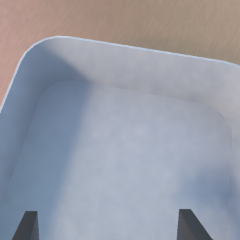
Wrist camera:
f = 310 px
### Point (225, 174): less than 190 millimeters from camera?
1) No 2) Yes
1

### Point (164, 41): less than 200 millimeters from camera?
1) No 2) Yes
1

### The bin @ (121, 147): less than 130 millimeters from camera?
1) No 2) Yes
1

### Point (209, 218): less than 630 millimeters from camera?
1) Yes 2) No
1

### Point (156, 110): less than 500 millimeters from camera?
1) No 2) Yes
2

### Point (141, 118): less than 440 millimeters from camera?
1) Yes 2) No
1

